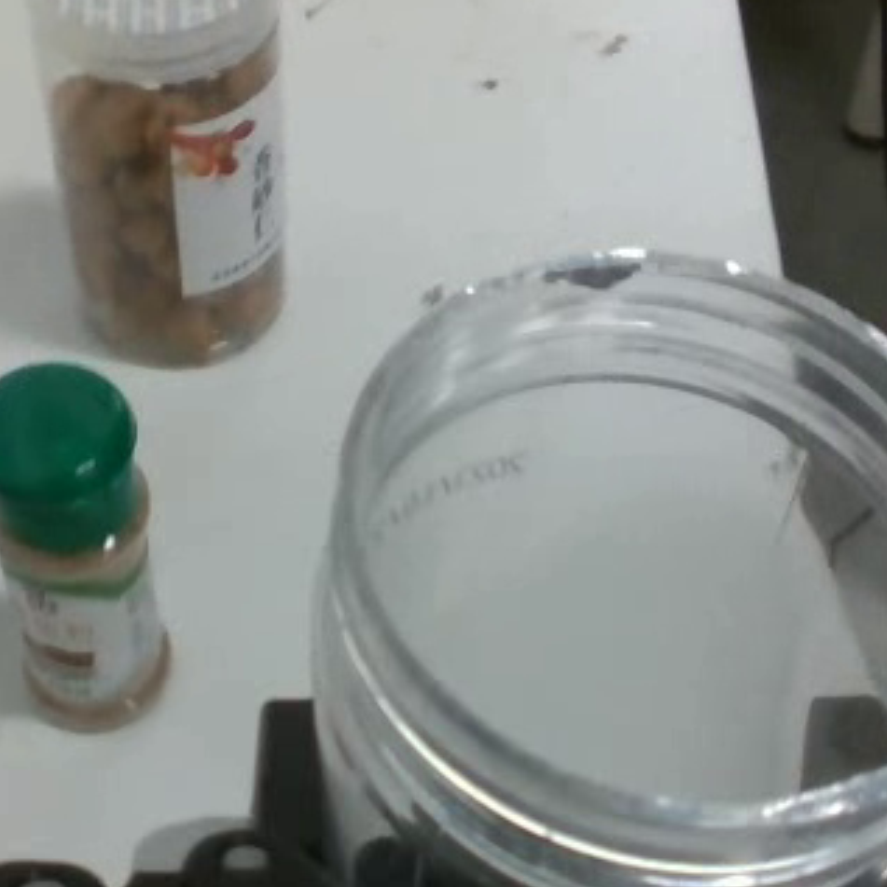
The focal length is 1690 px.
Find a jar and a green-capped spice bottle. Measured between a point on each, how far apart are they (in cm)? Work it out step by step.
Jar: pixel (152, 9), depth: about 40.5 cm
Green-capped spice bottle: pixel (48, 435), depth: about 35.5 cm
Gap across the image: about 10.7 cm
Depth gap = 40.5 - 35.5 = 5.0 cm
Total distance = sqrt(gap across the image^2 + depth gap^2) = sqrt(10.7^2 + 5.0^2) = 11.8 cm
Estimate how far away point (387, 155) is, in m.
0.55
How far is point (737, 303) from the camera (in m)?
0.17
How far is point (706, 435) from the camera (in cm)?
17.8
